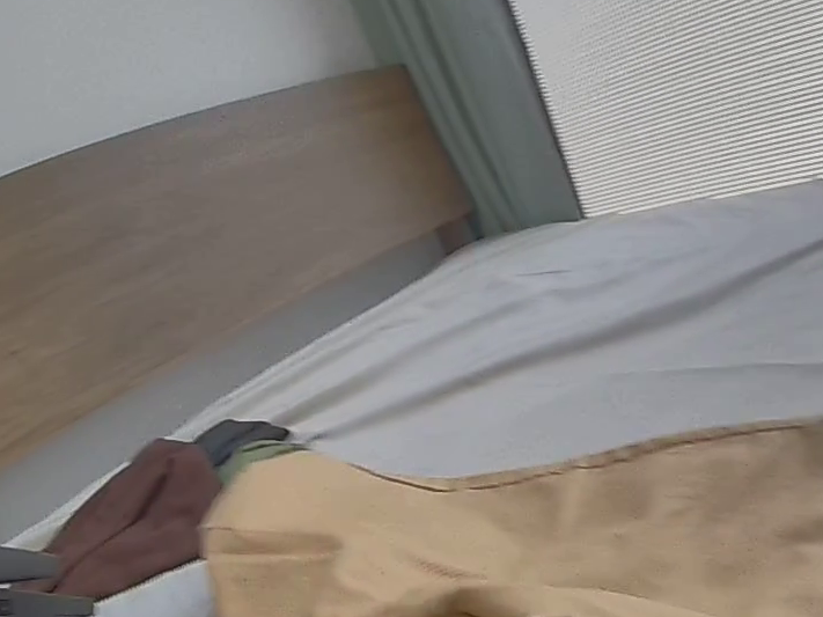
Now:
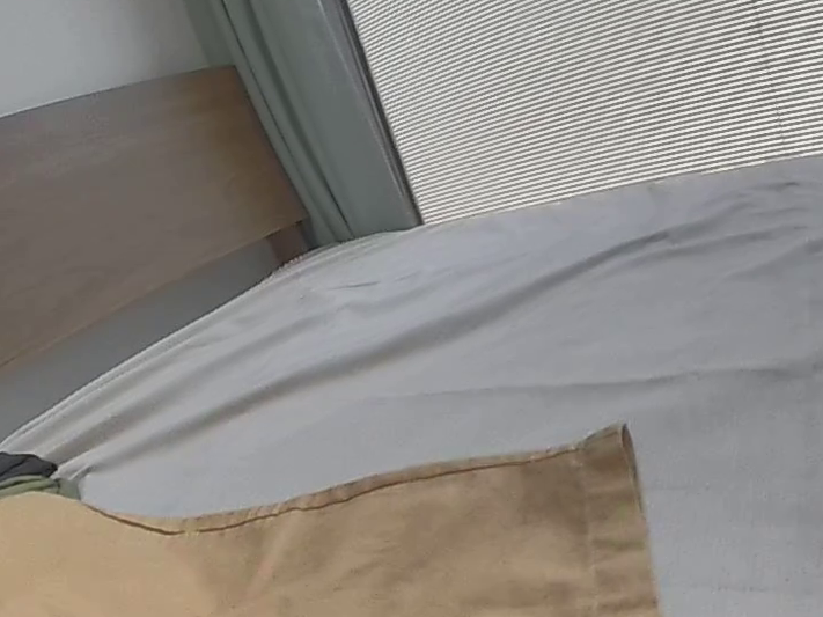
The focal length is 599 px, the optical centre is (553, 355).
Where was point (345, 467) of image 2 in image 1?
[614, 432]
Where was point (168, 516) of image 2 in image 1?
[436, 476]
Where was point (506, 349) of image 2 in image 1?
[738, 332]
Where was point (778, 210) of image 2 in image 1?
out of view
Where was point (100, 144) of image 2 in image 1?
[285, 137]
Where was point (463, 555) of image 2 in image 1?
[767, 500]
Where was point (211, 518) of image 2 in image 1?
[483, 477]
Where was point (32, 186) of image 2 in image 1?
[225, 177]
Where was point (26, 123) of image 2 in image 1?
[216, 117]
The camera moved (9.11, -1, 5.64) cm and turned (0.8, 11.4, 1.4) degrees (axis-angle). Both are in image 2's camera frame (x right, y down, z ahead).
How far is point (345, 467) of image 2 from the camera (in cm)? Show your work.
In image 1: (614, 432)
Lens distortion: too large to triangulate
Depth ≈ 36.2 cm
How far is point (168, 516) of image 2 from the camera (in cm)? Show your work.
In image 1: (436, 476)
Lens distortion: too large to triangulate
Depth ≈ 36.9 cm
